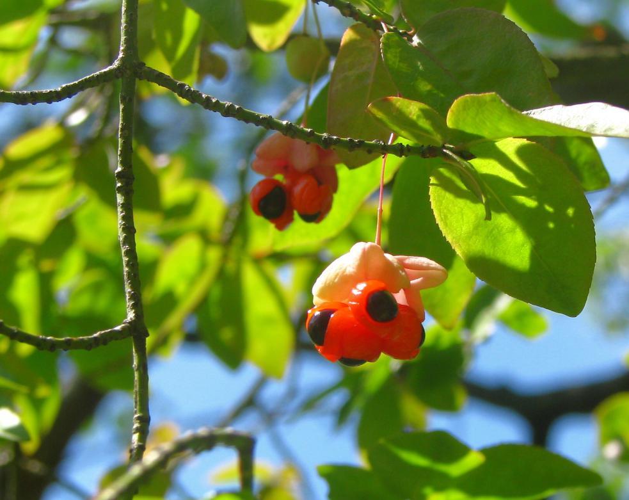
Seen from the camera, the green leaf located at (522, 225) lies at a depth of 0.16 metres.
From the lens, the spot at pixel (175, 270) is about 0.27 metres away.
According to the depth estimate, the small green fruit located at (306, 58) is 0.21 metres from the camera.
